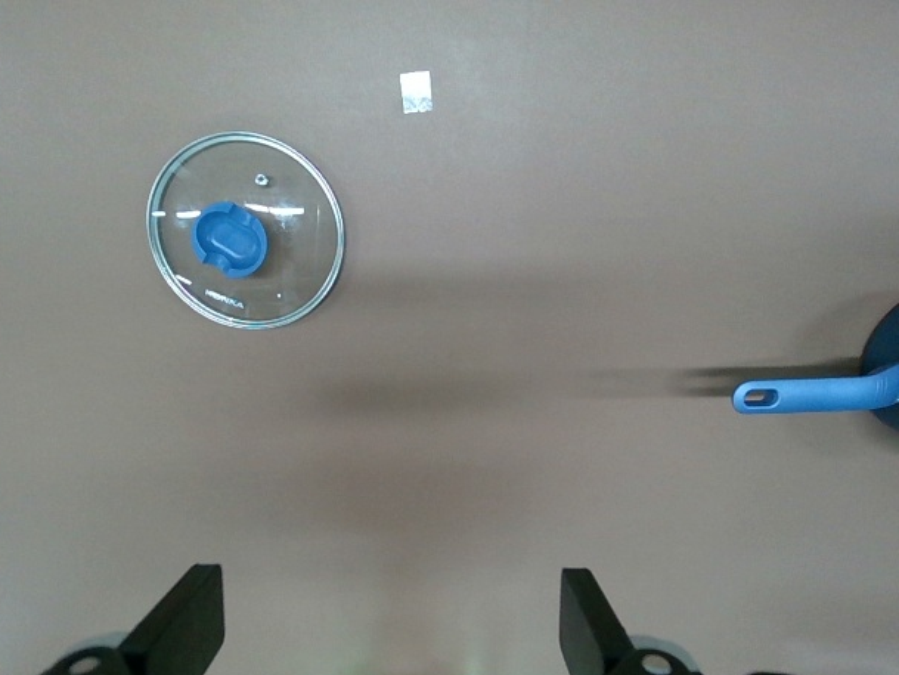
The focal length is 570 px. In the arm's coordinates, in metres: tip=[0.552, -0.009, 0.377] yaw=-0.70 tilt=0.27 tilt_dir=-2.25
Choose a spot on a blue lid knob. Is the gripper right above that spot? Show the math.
Blue lid knob: pixel (228, 237)
Going straight down, the gripper lands at: (416, 284)
Gap right in the image ≈ -0.154 m
Gap up in the image ≈ 0.051 m
Image right, in the arm's axes = (cos(yaw), sin(yaw)) = (cos(-0.70), sin(-0.70)) = (0.765, -0.644)
Image up, in the arm's axes = (-sin(yaw), cos(yaw)) = (0.644, 0.765)
Move = gap right · image right + gap up · image up = -0.154 · (0.765, -0.644) + 0.051 · (0.644, 0.765) = (-0.085, 0.138) m
Goal = tip + move = (0.552, -0.009) + (-0.085, 0.138) = (0.467, 0.129) m
Length of the move = √((-0.085)² + 0.138²) = 0.162 m
Lined up (within 0.02 m)? 0.162 ≥ 0.02, so no
